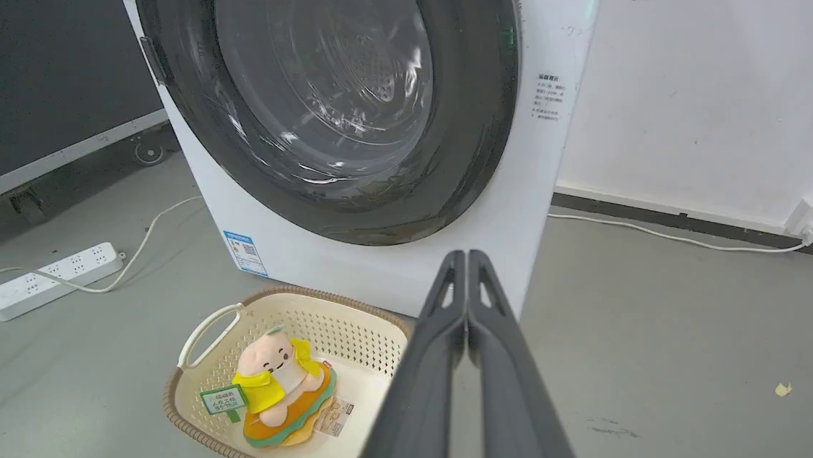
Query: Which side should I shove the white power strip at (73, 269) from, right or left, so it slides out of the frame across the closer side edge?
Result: right
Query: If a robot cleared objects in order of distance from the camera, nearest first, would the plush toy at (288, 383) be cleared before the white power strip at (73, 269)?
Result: yes
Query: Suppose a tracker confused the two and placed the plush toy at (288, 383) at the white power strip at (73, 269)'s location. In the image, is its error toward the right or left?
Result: left
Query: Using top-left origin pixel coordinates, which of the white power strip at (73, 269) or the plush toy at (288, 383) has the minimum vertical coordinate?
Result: the white power strip
